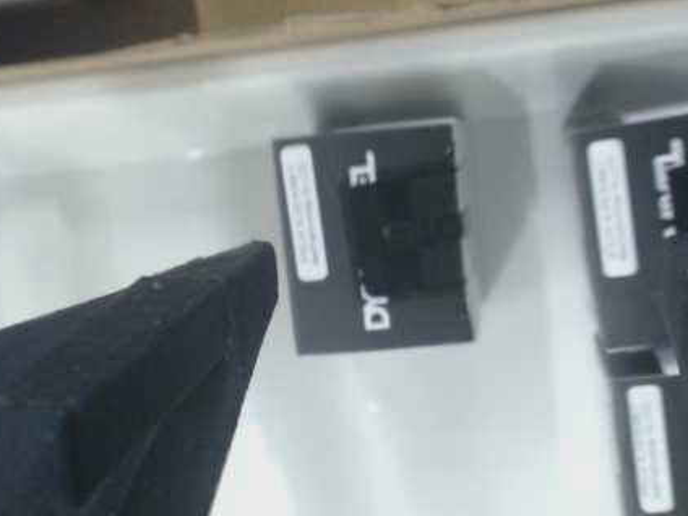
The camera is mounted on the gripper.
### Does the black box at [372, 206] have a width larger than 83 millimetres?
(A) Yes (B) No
(B)

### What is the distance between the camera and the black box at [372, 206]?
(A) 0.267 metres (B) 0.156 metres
(A)

